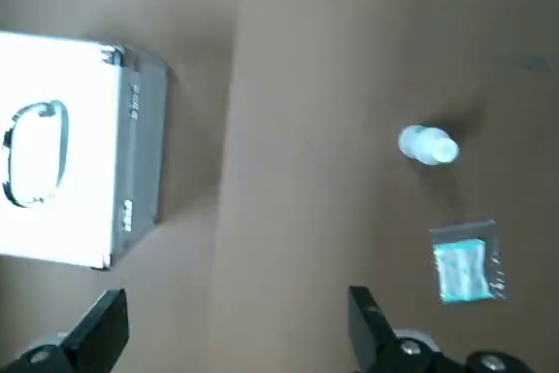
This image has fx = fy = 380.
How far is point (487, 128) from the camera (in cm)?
51.3
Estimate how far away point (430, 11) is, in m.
0.497
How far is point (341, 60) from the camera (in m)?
0.514
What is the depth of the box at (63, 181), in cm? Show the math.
Physical size ≈ 23.8 cm
Edge pixels: (58, 261), (73, 40)
Size in the image = √((73 − 58)² + (261 − 40)²) = 222 px
Depth = focal length × physical size / size in the image = 380 × 23.8 / 222 = 40.7 cm
